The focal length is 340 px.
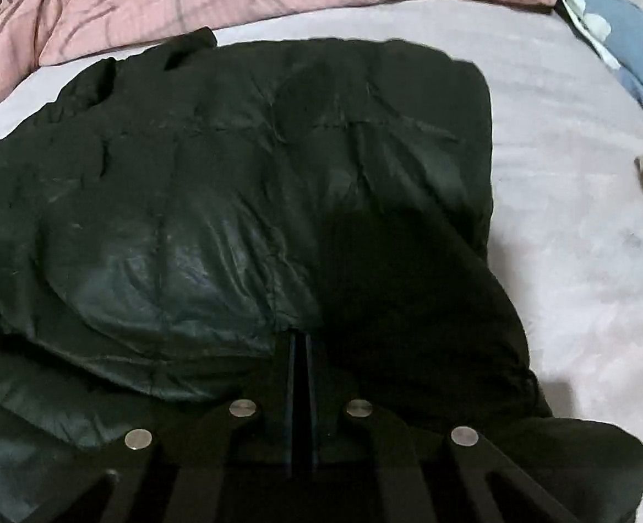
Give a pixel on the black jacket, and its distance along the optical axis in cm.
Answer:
(200, 191), 13.6 cm

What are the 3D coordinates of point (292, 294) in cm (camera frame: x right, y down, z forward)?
(-1.1, 1.2, 12.6)

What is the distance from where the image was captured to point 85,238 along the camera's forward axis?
5.28 inches

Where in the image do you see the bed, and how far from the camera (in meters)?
[564,191], 0.172 meters

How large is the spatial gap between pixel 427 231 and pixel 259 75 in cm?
12.8

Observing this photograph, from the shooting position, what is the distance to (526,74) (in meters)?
0.23

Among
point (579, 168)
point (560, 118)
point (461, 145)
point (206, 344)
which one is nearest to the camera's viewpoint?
point (206, 344)

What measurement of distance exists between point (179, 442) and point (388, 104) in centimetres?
16.3

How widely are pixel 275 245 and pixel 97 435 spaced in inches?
4.45

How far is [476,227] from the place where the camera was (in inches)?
5.45

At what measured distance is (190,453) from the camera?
0.197 feet

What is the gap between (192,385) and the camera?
116mm

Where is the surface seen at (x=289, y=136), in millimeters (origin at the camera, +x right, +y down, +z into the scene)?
(-14, -57, 148)

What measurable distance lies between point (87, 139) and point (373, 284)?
0.20 m

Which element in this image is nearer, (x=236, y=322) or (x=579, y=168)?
(x=236, y=322)

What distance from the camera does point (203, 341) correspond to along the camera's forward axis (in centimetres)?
12.5

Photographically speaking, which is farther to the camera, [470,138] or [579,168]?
[579,168]

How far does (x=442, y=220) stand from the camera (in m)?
0.13

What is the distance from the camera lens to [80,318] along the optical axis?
5.00 inches
